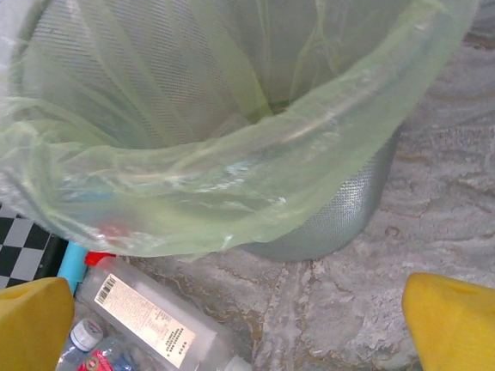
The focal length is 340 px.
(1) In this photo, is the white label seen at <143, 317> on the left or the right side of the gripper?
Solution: Left
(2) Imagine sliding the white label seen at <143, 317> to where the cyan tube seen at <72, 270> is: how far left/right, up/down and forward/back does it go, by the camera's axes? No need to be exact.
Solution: Left by 12 centimeters, up by 2 centimeters and forward by 9 centimeters
